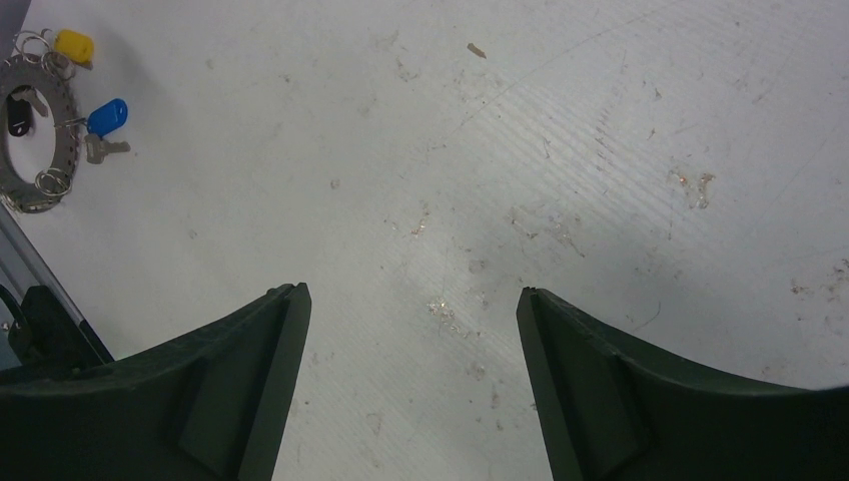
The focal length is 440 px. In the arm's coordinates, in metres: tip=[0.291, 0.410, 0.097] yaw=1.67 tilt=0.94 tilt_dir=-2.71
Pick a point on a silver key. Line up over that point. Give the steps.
Silver key: at (101, 147)
Where the gripper would land: (481, 274)
Offset right in the image ≈ -0.314 m
Offset up in the image ≈ 0.093 m
Image right, in the arm's axes = (cos(yaw), sin(yaw)) = (cos(1.67), sin(1.67)) = (-0.099, 0.995)
Image up, in the arm's axes = (-sin(yaw), cos(yaw)) = (-0.995, -0.099)
Move = offset right × image right + offset up × image up = -0.314 × (-0.099, 0.995) + 0.093 × (-0.995, -0.099) = (-0.061, -0.322) m
Target = tip + move = (0.291, 0.410) + (-0.061, -0.322) = (0.230, 0.088) m
Length of the move = √((-0.061)² + (-0.322)²) = 0.328 m
Lined up before the move (within 0.02 m)? 0.328 ≥ 0.02, so no
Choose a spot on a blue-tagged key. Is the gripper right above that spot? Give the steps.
Blue-tagged key: at (107, 117)
Where the gripper would land: (481, 274)
Offset right in the image ≈ -0.304 m
Offset up in the image ≈ 0.115 m
Image right, in the arm's axes = (cos(yaw), sin(yaw)) = (cos(1.67), sin(1.67)) = (-0.099, 0.995)
Image up, in the arm's axes = (-sin(yaw), cos(yaw)) = (-0.995, -0.099)
Move = offset right × image right + offset up × image up = -0.304 × (-0.099, 0.995) + 0.115 × (-0.995, -0.099) = (-0.084, -0.314) m
Target = tip + move = (0.291, 0.410) + (-0.084, -0.314) = (0.207, 0.096) m
Length of the move = √((-0.084)² + (-0.314)²) = 0.325 m
Lined up (within 0.02 m)? 0.325 ≥ 0.02, so no
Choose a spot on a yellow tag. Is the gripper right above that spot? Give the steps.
Yellow tag: at (72, 44)
Where the gripper would land: (481, 274)
Offset right in the image ≈ -0.345 m
Offset up in the image ≈ 0.179 m
Image right, in the arm's axes = (cos(yaw), sin(yaw)) = (cos(1.67), sin(1.67)) = (-0.099, 0.995)
Image up, in the arm's axes = (-sin(yaw), cos(yaw)) = (-0.995, -0.099)
Move = offset right × image right + offset up × image up = -0.345 × (-0.099, 0.995) + 0.179 × (-0.995, -0.099) = (-0.144, -0.361) m
Target = tip + move = (0.291, 0.410) + (-0.144, -0.361) = (0.147, 0.049) m
Length of the move = √((-0.144)² + (-0.361)²) = 0.389 m
Lined up (within 0.02 m)? 0.389 ≥ 0.02, so no
